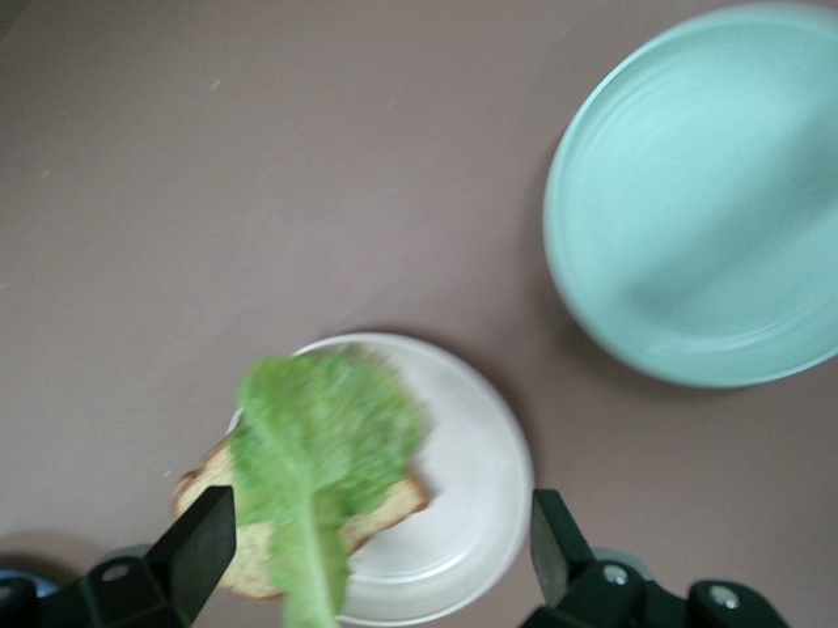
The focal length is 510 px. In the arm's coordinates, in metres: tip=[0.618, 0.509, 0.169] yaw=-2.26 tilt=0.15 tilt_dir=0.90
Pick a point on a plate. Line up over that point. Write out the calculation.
Plate: pixel (465, 522)
Where the gripper would land: (439, 381)
Error right in the image ≈ 0.016 m
Error up in the image ≈ -0.100 m
Image right, in the arm's axes = (cos(yaw), sin(yaw)) = (cos(-2.26), sin(-2.26)) = (-0.636, -0.772)
Image up, in the arm's axes = (-sin(yaw), cos(yaw)) = (0.772, -0.636)
Move = error right * image right + error up * image up = 0.016 * (-0.636, -0.772) + (-0.100) * (0.772, -0.636) = (-0.087, 0.051) m
Target = tip + move = (0.618, 0.509) + (-0.087, 0.051) = (0.531, 0.560) m
Length of the move = sqrt((-0.087)^2 + 0.051^2) = 0.101 m
Lined up to begin with (within 0.02 m)? 0.101 >= 0.02, so no
